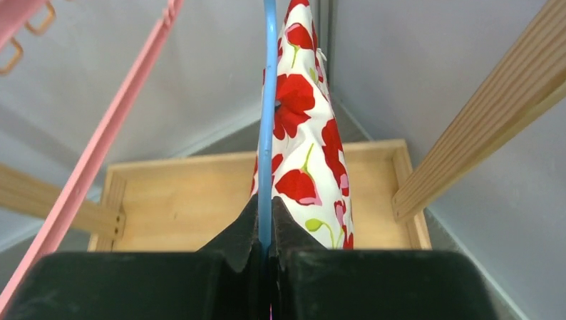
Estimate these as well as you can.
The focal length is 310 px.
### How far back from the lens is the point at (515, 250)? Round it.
43 cm

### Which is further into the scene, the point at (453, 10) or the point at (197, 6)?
the point at (197, 6)

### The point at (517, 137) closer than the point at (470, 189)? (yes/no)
yes

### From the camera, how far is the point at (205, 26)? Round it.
48 cm

